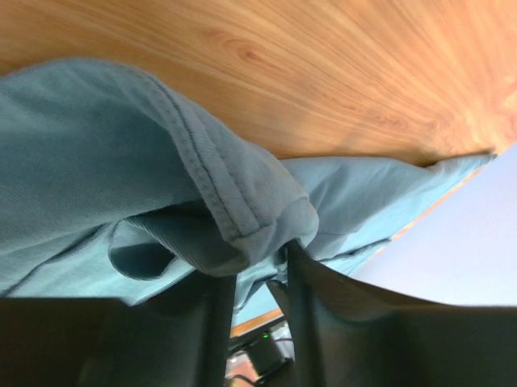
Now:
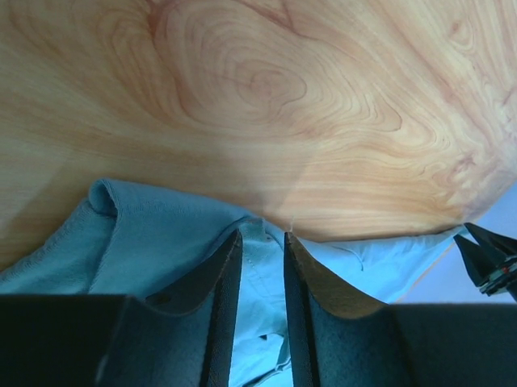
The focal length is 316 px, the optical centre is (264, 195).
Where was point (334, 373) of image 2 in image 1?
on the gripper
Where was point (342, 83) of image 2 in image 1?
out of view
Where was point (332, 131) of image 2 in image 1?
out of view
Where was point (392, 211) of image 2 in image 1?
[467, 75]
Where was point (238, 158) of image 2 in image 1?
out of view
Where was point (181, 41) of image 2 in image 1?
out of view
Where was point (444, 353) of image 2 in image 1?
on the gripper
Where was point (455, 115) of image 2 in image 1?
out of view
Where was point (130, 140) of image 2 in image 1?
out of view
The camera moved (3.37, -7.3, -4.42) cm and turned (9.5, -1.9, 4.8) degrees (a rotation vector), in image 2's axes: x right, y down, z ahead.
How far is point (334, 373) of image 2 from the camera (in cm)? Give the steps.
In image 1: it moves with the camera, so can't triangulate
Depth: about 5.7 cm
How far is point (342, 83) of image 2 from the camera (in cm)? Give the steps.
In image 1: out of view, so can't triangulate
Depth: about 13.0 cm
